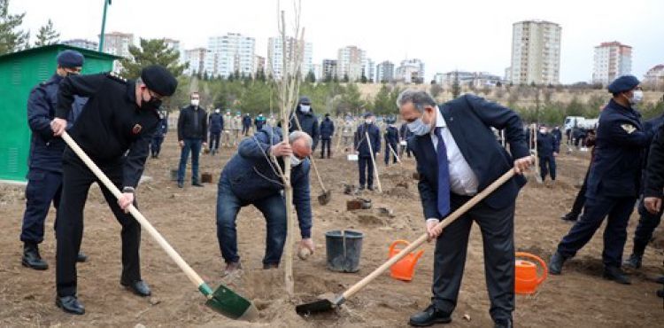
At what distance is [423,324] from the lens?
13.7ft

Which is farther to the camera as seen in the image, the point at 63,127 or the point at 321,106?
the point at 321,106

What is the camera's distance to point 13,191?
984 centimetres

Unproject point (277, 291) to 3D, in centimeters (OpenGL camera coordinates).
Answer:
(-45, -104, -465)

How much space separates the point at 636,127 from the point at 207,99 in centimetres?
5199

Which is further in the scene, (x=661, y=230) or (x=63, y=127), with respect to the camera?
(x=661, y=230)

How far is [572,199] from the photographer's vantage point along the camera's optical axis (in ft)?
43.3

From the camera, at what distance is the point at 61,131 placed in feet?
13.7

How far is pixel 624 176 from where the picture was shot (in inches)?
220

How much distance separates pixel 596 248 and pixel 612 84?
112 inches

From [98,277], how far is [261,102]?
43.3m

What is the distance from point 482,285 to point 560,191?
35.5 feet

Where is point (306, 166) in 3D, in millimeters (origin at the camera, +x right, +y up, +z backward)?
(-233, -20, -5223)

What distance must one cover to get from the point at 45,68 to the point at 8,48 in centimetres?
2492

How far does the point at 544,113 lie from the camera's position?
51156mm

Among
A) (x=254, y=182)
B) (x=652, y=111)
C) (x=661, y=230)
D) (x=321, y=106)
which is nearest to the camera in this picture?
(x=254, y=182)

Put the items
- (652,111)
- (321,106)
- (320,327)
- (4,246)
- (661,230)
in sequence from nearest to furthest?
1. (320,327)
2. (4,246)
3. (661,230)
4. (652,111)
5. (321,106)

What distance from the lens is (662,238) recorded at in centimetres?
816

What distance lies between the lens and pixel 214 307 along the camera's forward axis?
3854mm

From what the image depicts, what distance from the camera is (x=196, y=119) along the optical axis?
1204 cm

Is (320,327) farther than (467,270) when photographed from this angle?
No

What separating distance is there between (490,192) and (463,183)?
20cm

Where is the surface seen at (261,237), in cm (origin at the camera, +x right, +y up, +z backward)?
(-93, -96, -747)
